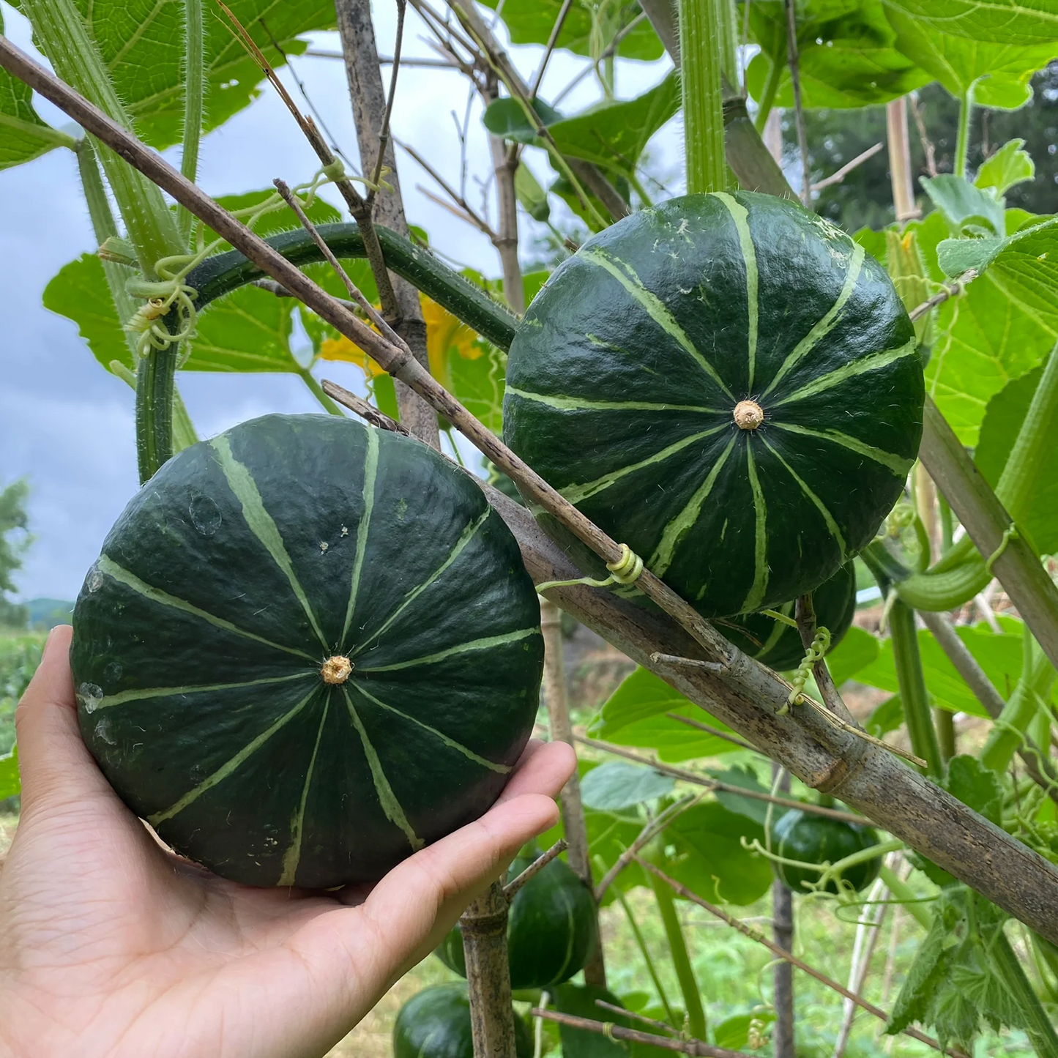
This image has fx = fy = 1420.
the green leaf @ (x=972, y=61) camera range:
767 mm
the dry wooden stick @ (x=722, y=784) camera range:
810 mm
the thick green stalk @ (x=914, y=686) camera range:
682 mm
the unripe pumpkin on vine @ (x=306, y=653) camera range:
497 mm
